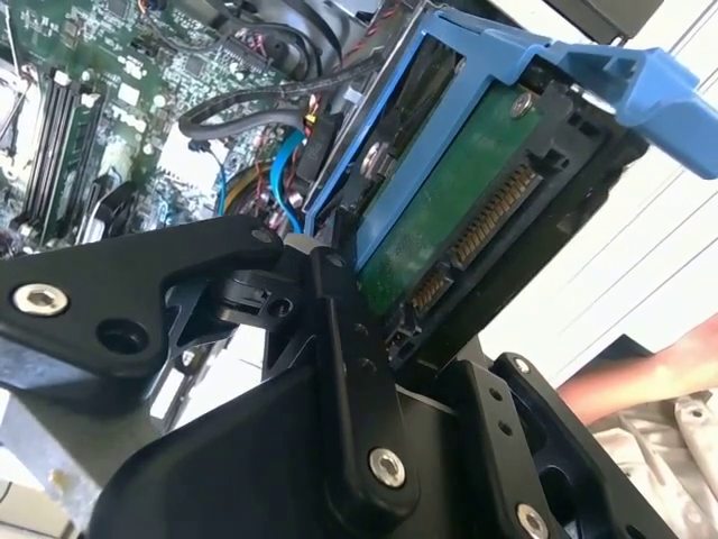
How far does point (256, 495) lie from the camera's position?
6.0 cm

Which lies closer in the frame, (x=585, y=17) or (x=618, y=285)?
(x=585, y=17)

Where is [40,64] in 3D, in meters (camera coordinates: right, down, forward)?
(-0.233, -0.149, 0.324)

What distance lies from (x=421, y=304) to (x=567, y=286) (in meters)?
0.36

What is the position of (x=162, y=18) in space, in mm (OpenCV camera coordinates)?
(-136, -173, 306)

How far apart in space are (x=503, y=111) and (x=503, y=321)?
373 millimetres

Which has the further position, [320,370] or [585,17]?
[585,17]

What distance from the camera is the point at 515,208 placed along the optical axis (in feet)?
0.30

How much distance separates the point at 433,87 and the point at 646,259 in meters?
0.35

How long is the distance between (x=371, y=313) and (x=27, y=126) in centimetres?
38.1

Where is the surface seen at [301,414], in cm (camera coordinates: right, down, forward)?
(-1.0, 2.5, 7.5)

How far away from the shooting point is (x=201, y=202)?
37.6 centimetres

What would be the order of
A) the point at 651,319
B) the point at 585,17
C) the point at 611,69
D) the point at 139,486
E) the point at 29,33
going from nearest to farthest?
the point at 139,486
the point at 611,69
the point at 585,17
the point at 29,33
the point at 651,319

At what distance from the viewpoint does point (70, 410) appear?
0.06 metres

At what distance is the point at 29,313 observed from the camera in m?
0.06

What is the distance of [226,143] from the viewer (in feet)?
1.15

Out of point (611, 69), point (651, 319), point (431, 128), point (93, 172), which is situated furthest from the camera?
point (651, 319)

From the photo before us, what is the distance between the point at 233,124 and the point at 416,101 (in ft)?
0.24

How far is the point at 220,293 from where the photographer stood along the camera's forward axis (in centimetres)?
10.1

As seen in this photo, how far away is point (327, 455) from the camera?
0.07m

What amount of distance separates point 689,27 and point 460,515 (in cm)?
37.5

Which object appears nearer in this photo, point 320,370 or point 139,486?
point 139,486

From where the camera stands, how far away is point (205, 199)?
37.3cm
